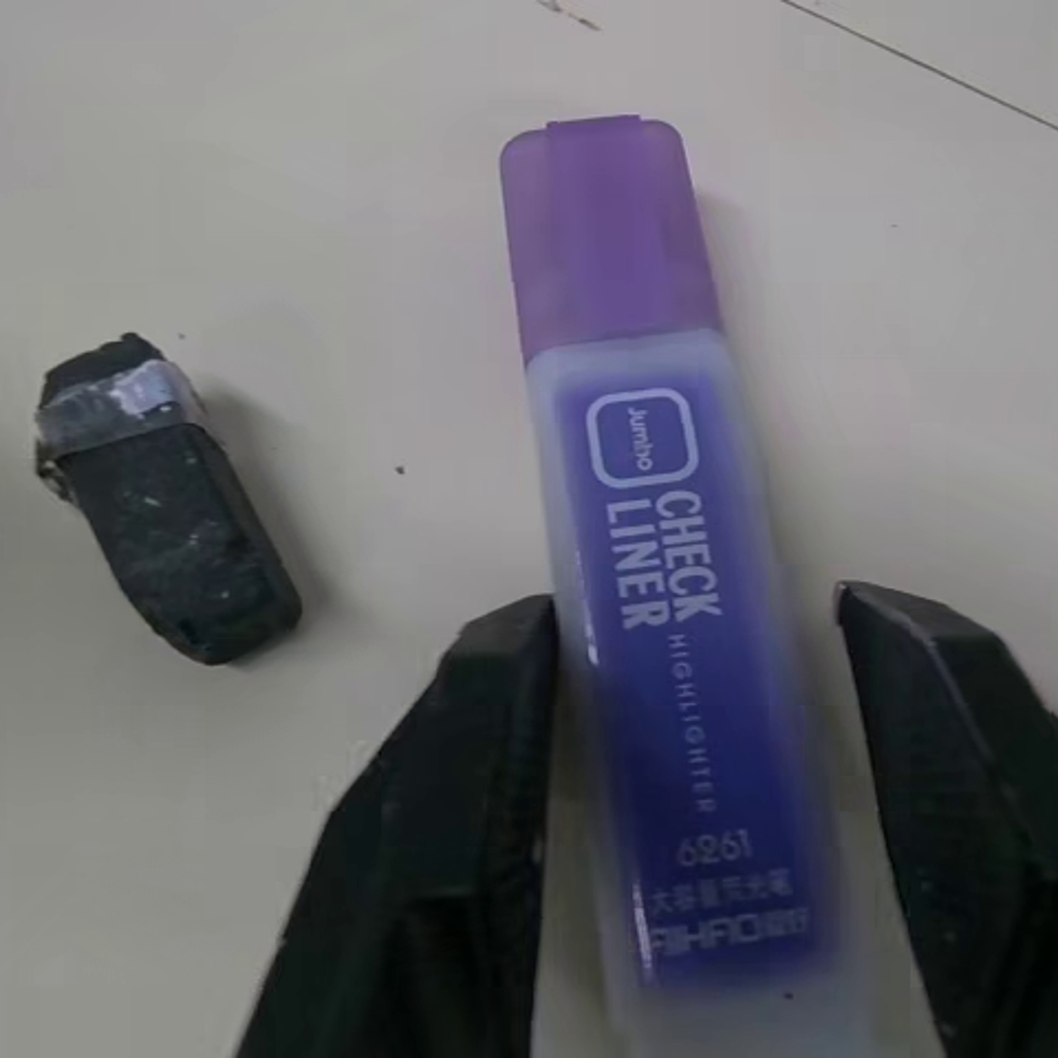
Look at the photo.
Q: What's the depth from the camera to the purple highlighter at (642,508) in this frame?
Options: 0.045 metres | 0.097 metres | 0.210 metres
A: 0.097 metres
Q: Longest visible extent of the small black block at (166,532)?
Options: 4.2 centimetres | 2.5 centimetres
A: 4.2 centimetres
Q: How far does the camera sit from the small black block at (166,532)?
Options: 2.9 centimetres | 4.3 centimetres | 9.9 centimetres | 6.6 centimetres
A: 9.9 centimetres
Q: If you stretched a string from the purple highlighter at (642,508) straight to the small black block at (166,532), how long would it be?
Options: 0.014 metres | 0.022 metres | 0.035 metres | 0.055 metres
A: 0.055 metres
